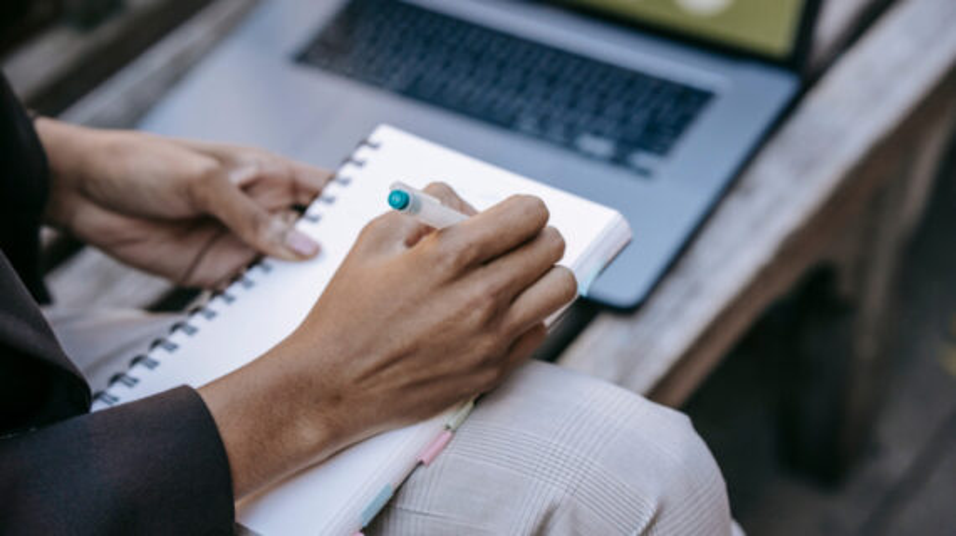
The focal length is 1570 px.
### Determine whether pixel [618, 444] is positioned at a distance of less than 430mm from the camera.
no

### Determine whether the metal spiral binding is positioned at a distance of less than 1400mm from the camera.
yes

### Determine whether pixel [710, 2] is positioned at a distance of less than 500mm from the camera.
no

### Determine whether pixel [403, 257] is positioned at a distance of less than 800mm from the camera.
yes

### Determine whether pixel [686, 248] is positioned at a distance of less than 1000mm from the camera.
yes

